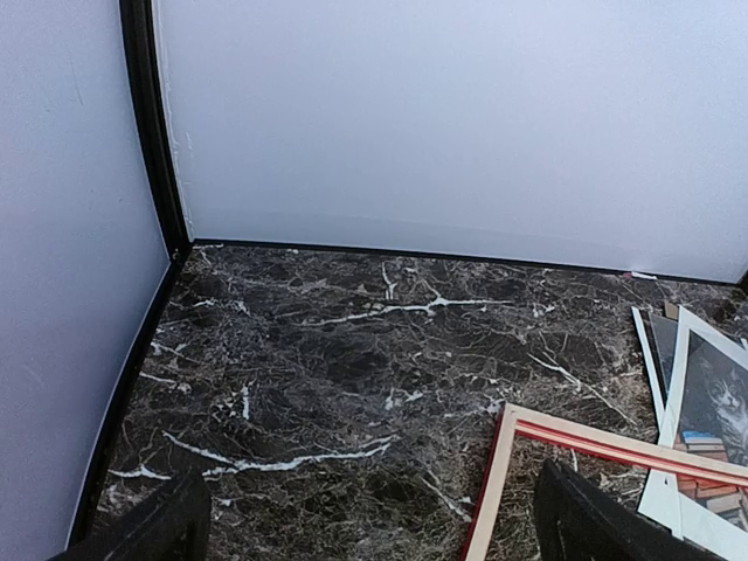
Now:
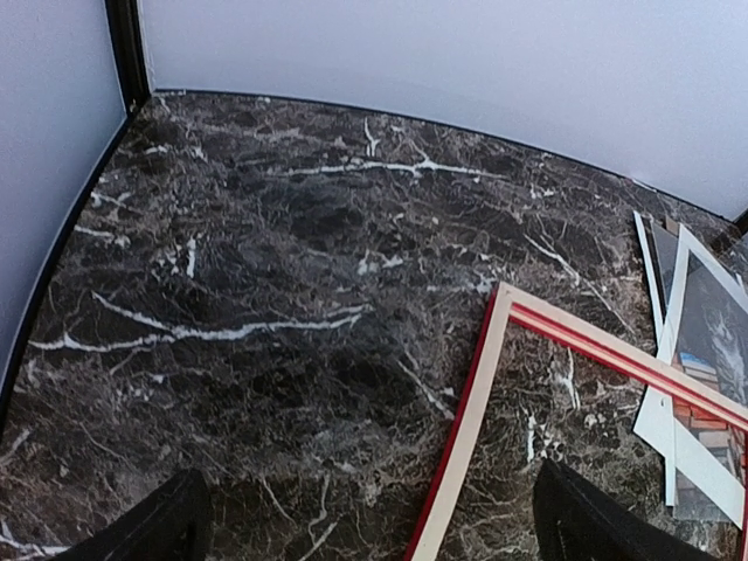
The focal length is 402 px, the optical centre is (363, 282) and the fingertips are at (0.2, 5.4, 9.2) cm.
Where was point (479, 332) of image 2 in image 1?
[490, 448]
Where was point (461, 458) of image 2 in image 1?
[477, 553]
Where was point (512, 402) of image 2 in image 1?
[522, 502]
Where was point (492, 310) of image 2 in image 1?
[499, 429]
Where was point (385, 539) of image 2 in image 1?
out of view
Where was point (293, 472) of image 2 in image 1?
out of view
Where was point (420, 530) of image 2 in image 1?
out of view
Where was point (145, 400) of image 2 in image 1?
[216, 519]
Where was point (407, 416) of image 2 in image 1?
[432, 522]
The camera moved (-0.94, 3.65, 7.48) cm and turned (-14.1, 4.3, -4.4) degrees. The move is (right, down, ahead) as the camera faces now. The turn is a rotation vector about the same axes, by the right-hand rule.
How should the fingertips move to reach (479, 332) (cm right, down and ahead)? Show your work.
In image 1: (490, 448)
Lens distortion: too large to triangulate
Estimated depth ≈ 33.5 cm
Right of the camera ≈ 10.0 cm
Down from the camera ≈ 4.3 cm
Offset = (right, down, depth) - fingertips = (10.0, 4.3, 33.5) - (0.2, 5.4, 9.2) = (9.8, -1.1, 24.3) cm
Between the fingers? no
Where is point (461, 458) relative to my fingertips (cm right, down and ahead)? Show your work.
In image 1: (477, 553)
Lens distortion: too large to triangulate
Estimated depth ≈ 25.5 cm
Right of the camera ≈ 6.8 cm
Down from the camera ≈ 12.3 cm
Offset = (right, down, depth) - fingertips = (6.8, 12.3, 25.5) - (0.2, 5.4, 9.2) = (6.6, 6.9, 16.3) cm
Between the fingers? no
